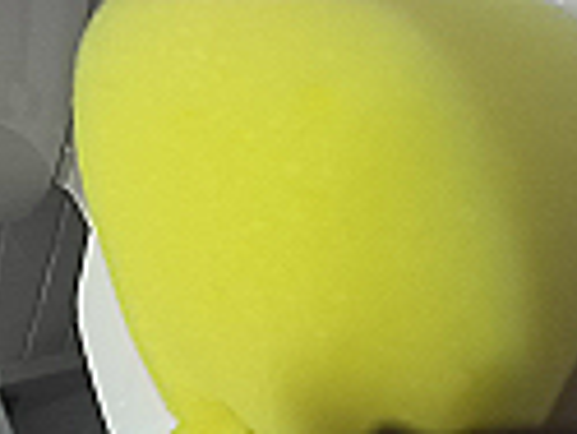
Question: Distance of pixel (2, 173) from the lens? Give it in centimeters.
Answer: 30.9

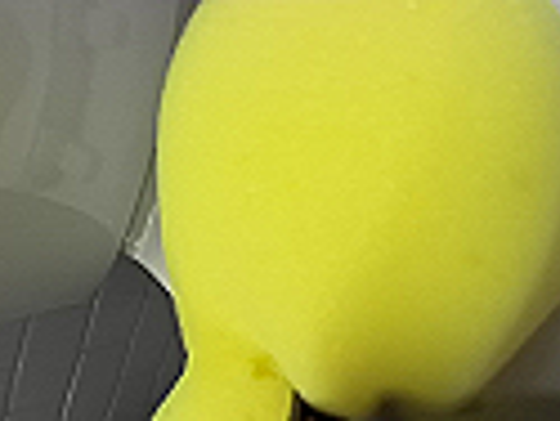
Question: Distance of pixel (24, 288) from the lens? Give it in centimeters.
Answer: 27.1

